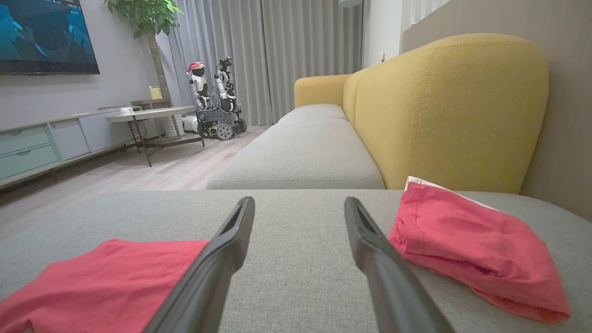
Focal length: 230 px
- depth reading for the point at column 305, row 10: 3.12 m
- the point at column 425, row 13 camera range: 1.44 m
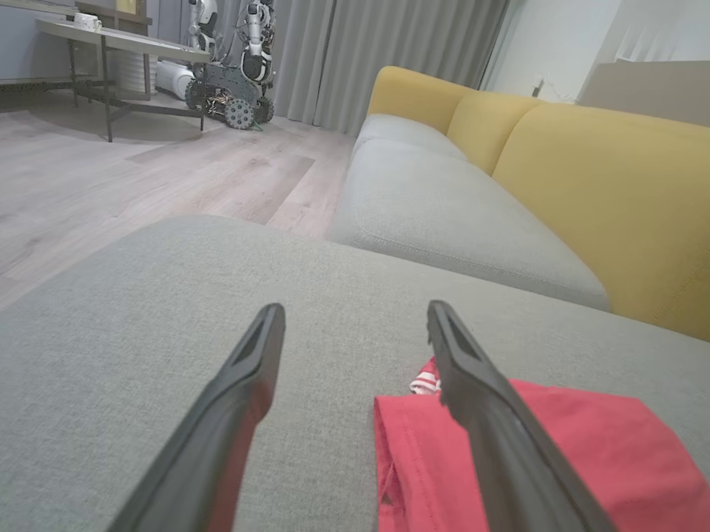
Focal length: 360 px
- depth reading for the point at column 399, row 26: 3.19 m
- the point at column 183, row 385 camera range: 0.24 m
